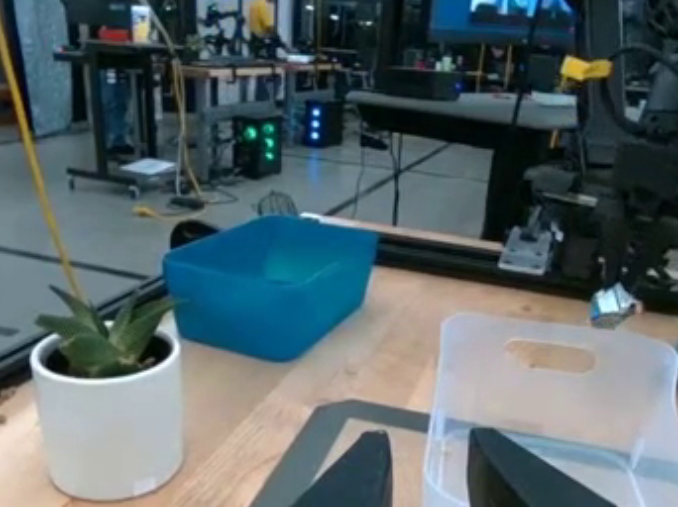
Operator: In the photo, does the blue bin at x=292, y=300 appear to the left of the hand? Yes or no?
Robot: Yes
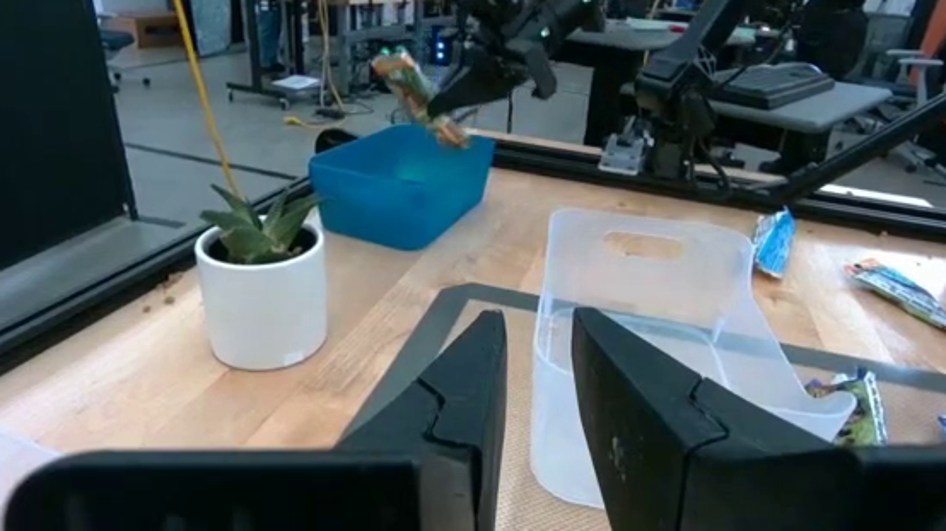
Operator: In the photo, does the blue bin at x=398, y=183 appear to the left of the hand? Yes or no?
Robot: Yes
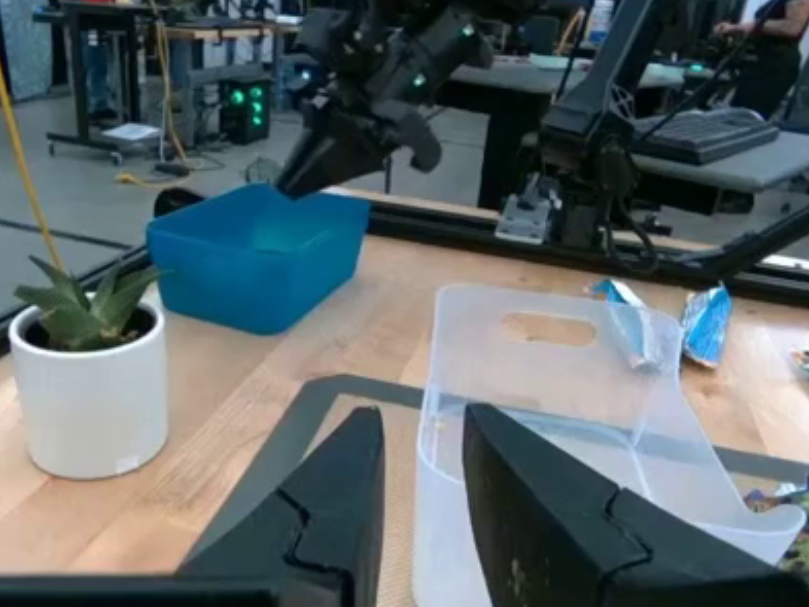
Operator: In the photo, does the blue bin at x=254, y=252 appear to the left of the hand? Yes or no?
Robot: Yes
